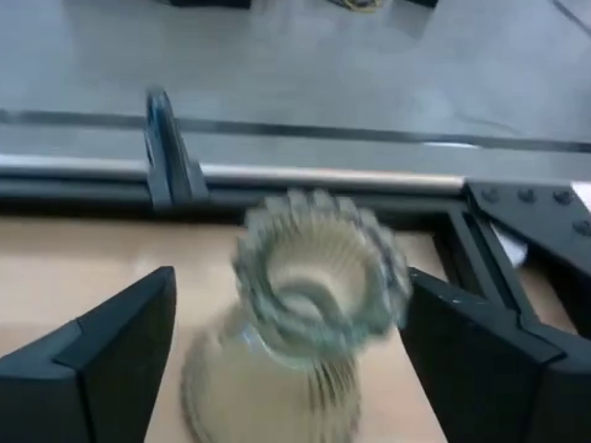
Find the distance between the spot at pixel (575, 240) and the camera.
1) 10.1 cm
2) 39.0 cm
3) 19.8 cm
3
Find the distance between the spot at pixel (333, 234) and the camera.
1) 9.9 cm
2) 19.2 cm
1
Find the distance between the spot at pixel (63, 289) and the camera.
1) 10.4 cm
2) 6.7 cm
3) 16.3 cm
3
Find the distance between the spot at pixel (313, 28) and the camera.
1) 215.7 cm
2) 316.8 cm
1
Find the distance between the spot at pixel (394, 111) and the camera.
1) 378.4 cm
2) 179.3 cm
2
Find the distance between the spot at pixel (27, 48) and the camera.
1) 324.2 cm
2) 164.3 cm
2
